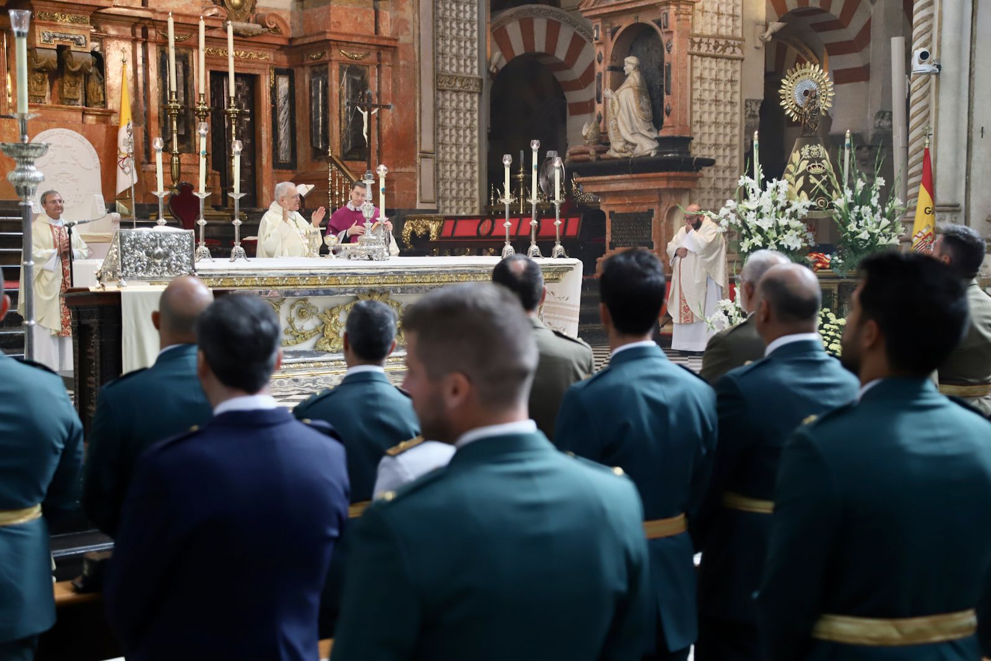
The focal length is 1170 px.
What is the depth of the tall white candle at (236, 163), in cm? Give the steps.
Endpoints: (237, 139), (237, 193)
True size ≈ 36.4 cm
Size in the image = 193 − 139 = 54 px
Depth = focal length × true size ÷ size in the image = 1170 × 36.4 ÷ 54 = 788.7 cm
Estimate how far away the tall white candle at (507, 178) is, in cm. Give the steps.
Endpoints: (507, 154), (508, 203)
True size ≈ 38.0 cm
Size in the image = √((508 − 507)² + (203 − 154)²) = 49 px
Depth = focal length × true size ÷ size in the image = 1170 × 38.0 ÷ 49 = 907.3 cm
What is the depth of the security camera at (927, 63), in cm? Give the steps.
Endpoints: (911, 65), (940, 65)
True size ≈ 20.7 cm
Size in the image = 940 − 911 = 29 px
Depth = focal length × true size ÷ size in the image = 1170 × 20.7 ÷ 29 = 835.1 cm
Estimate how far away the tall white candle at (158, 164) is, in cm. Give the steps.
Endpoints: (158, 136), (158, 191)
True size ≈ 35.0 cm
Size in the image = 191 − 136 = 55 px
Depth = focal length × true size ÷ size in the image = 1170 × 35.0 ÷ 55 = 744.5 cm
